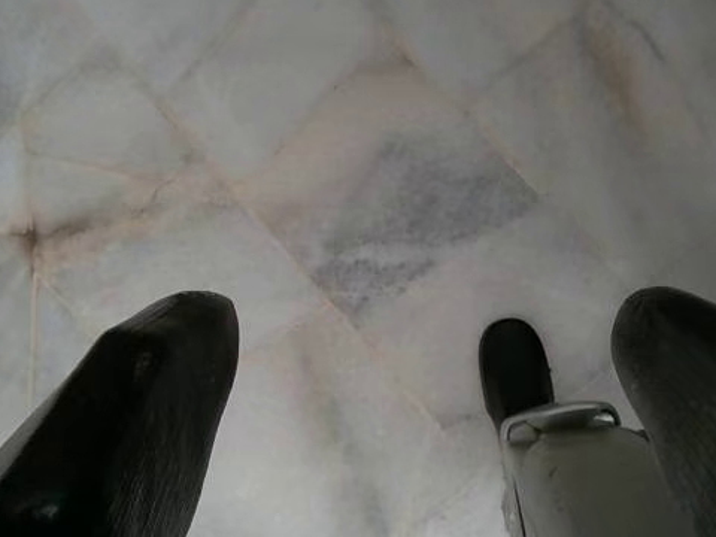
Operator: Give me the depth of pixel (322, 521). Answer in m. Just the number.
Robot: 0.67
Operator: Pixel (336, 476): less than 0.5 m from camera? True or false?
Robot: False.
Operator: Determine whether pixel (52, 3) is positioned at a distance of less than 1.2 m from the camera. True or false?
Robot: True.
Operator: Let me know the depth of pixel (266, 390). Answer in m. Just the number.
Robot: 0.68
Operator: Along the viewing direction, how far away is pixel (246, 123), in m? Just the number.
Robot: 0.71
Operator: Estimate the distance between the camera and pixel (54, 282). Answer in m. Just the number.
Robot: 0.73
Operator: camera to pixel (308, 299) distance pls
Answer in m. Just the number.
Robot: 0.68
